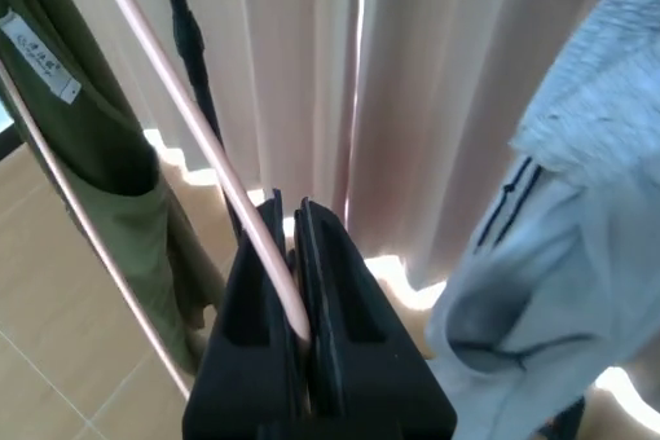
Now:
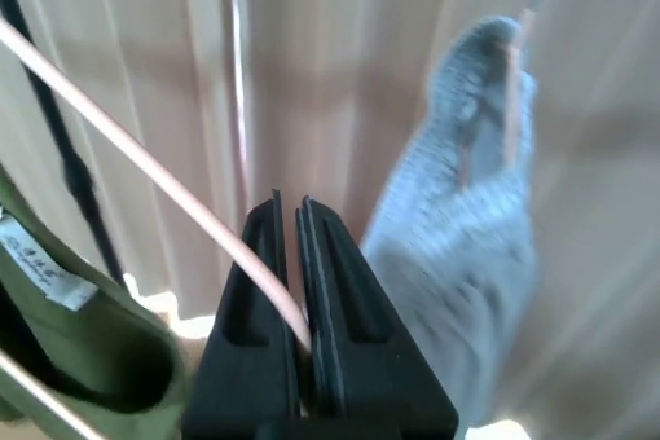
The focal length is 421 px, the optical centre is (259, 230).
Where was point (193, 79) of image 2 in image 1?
out of view
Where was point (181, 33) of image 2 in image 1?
out of view
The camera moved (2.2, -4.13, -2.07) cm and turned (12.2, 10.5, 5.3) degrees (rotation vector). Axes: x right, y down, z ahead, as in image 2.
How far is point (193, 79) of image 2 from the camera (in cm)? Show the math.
Same point in image 1: out of view, so can't triangulate
Depth ~ 65.0 cm
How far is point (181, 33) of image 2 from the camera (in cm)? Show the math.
Same point in image 1: out of view, so can't triangulate
Depth ~ 60.0 cm
